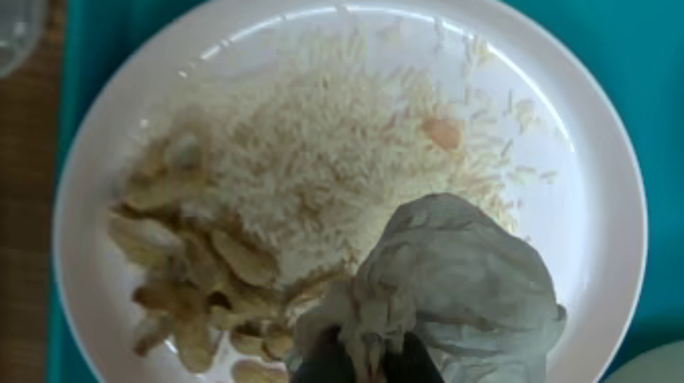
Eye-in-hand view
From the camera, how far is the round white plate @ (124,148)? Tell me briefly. Somewhere near 21cm.
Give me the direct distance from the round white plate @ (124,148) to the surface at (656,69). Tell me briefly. Roughly 17cm.
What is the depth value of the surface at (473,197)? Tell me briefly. 22cm from the camera.
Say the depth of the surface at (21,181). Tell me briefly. 23cm, roughly.
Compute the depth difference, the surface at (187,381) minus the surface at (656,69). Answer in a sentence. It's 3cm deeper.
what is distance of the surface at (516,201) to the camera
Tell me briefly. Maybe 22cm.
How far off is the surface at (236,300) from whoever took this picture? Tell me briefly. 21cm, roughly.
